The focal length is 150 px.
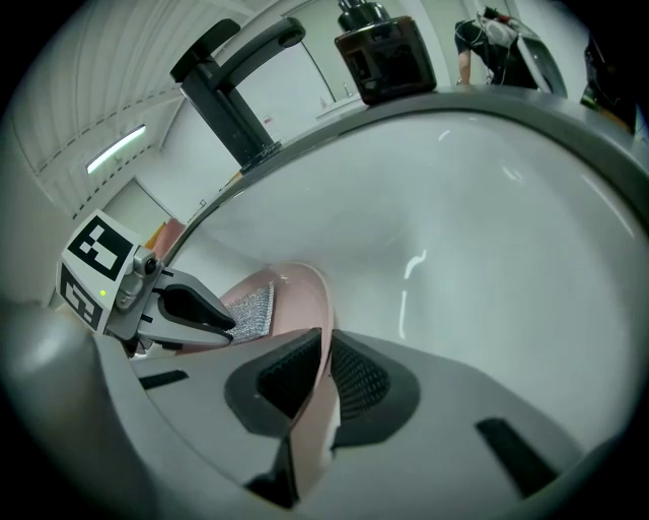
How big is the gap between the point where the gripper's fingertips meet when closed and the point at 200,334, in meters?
0.124

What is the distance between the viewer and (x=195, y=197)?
3.195 meters

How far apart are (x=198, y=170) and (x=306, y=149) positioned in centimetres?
432.3

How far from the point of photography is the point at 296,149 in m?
0.126

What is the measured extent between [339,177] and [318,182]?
21mm

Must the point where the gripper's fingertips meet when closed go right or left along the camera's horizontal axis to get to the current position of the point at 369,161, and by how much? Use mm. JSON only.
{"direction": "right", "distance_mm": 44}

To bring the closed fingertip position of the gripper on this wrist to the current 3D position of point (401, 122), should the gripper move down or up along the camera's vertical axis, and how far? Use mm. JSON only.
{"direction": "up", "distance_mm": 155}

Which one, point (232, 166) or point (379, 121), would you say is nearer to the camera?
point (379, 121)

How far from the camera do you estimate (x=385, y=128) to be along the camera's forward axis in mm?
94

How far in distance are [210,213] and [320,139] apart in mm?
216

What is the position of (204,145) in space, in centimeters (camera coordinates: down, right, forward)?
(-227.9, -247.0, 222.0)

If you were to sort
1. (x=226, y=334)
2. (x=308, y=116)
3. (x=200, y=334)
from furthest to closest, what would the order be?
(x=308, y=116), (x=226, y=334), (x=200, y=334)

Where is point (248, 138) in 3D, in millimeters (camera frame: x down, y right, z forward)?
(-139, -90, 142)

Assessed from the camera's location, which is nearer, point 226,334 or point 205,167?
point 226,334

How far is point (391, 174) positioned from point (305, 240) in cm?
11.7

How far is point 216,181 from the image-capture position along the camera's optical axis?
114.34 inches

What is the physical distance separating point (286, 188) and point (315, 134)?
0.205 feet

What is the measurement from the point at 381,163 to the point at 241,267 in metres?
0.260

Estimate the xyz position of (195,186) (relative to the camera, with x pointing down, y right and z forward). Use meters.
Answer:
(-1.811, -3.314, 3.000)

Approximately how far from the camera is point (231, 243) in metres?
0.236

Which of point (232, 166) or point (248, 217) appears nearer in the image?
point (248, 217)

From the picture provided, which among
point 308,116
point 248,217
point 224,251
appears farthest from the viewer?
point 308,116

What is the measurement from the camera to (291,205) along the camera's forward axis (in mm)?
165

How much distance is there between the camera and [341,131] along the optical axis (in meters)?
0.107

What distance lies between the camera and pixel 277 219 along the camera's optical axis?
183 mm

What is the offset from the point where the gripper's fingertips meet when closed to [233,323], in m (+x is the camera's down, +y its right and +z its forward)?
(0.029, -0.107, 0.059)

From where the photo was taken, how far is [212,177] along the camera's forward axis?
2.824m
